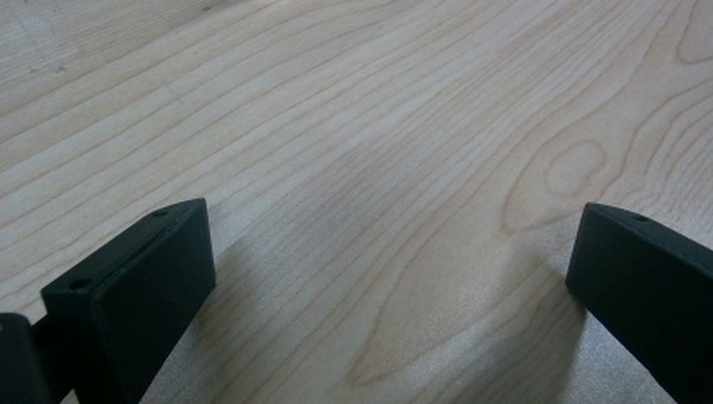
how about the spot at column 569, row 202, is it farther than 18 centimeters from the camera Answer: no
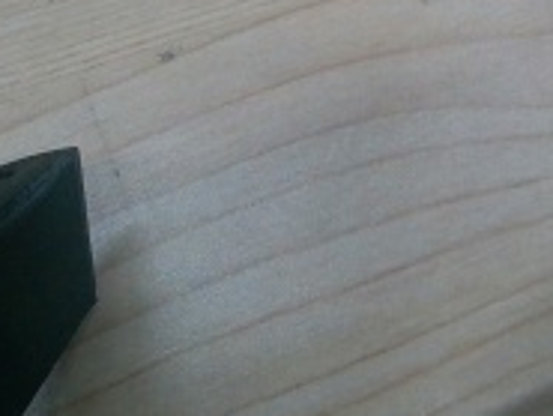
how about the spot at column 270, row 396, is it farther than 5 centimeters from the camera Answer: yes
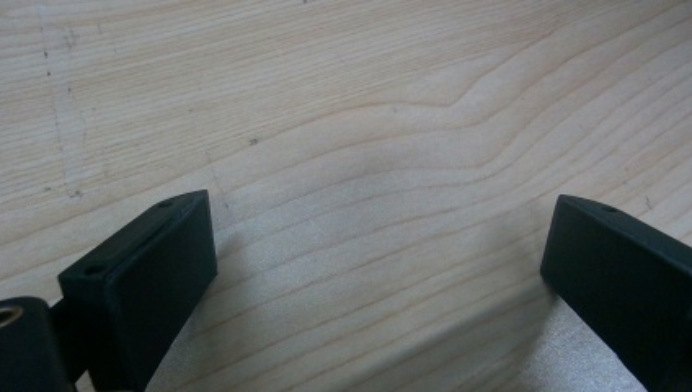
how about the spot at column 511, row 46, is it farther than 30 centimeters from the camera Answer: no
